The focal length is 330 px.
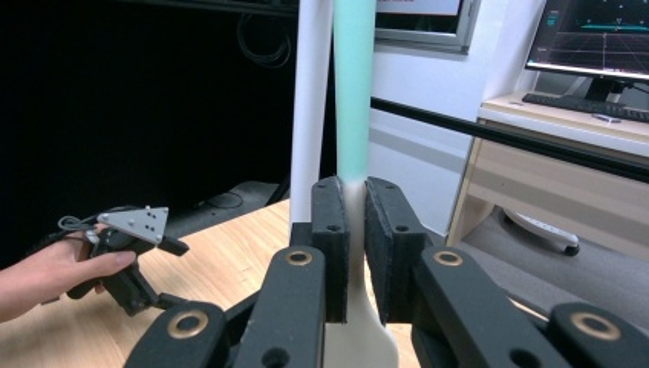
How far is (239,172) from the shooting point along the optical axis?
1842mm

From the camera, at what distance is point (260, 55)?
160.5 cm

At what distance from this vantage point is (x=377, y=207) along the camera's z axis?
89 mm

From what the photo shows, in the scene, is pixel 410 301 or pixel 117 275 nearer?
pixel 410 301

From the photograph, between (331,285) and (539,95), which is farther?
(539,95)

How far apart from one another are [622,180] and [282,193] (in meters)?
1.38

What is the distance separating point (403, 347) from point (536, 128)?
1.14 meters

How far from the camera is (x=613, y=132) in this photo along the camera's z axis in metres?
1.11

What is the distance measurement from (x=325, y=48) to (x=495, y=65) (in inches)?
54.62

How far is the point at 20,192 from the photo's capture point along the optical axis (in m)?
1.17

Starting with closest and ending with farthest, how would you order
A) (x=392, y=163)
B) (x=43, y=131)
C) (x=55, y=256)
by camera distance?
(x=55, y=256)
(x=43, y=131)
(x=392, y=163)

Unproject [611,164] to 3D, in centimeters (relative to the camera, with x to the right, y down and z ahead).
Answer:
(77.4, -5.1, 88.9)

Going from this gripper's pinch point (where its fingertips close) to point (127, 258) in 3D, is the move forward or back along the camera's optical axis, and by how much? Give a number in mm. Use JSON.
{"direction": "forward", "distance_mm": 276}

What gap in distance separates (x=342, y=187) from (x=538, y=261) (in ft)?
6.35

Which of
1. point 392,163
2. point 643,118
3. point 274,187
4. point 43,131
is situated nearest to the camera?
point 43,131

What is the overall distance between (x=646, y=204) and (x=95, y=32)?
1950 mm

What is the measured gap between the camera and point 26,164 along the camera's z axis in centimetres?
114.7

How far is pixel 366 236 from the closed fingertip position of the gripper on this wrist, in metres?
0.01

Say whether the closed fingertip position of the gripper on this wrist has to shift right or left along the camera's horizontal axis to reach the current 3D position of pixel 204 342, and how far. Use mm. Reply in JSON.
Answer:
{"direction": "left", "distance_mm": 27}

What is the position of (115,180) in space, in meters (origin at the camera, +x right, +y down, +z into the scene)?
(-0.872, -0.014, 1.384)

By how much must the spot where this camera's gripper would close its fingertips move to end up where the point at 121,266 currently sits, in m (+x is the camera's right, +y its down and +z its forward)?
(-0.244, 0.089, 0.272)

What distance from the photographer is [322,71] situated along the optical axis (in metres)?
0.20

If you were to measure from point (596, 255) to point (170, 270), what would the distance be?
208.9 centimetres

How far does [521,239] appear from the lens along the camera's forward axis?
183.7cm

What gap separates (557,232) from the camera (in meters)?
1.69

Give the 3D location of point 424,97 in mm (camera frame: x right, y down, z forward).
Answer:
(470, -402, 1549)

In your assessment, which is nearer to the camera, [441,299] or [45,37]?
[441,299]
